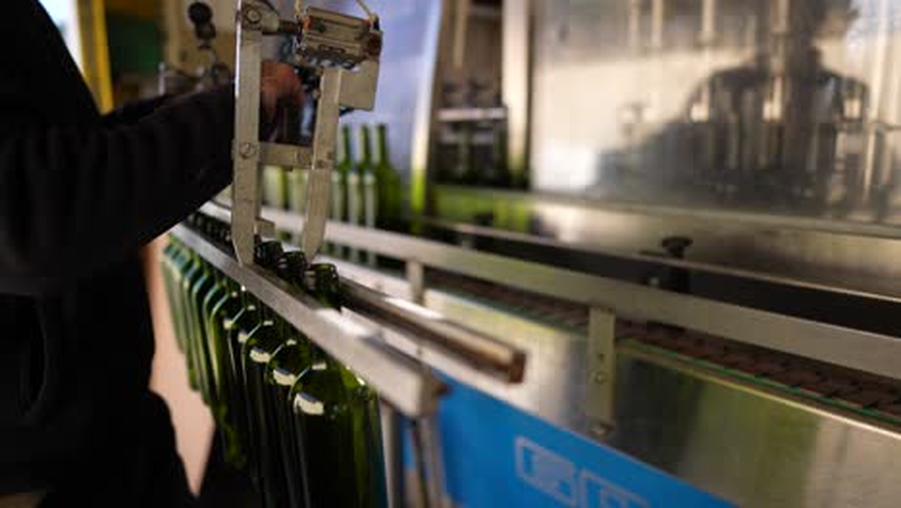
Prompt: am i right that the surface at (894, 31) is further from camera than the surface at (755, 418)
Answer yes or no.
Response: Yes.

Prompt: At what distance from the camera does the green glass wine bottle at (224, 368) appear? A rough figure will do. Spell it out.
Response: One hundred twelve centimetres.

Prompt: what depth is the surface at (43, 266) at
A rough figure will do. Spell it out.
Response: Eighty-one centimetres.

Prompt: How far is it from the green glass wine bottle at (224, 368) over to the surface at (776, 335)? A rough figure will do. Spell it out.
Response: Seventy centimetres.

Prompt: Need depth of the surface at (776, 335) from the camera. A rough figure will do. Spell it out.
Response: One hundred two centimetres.

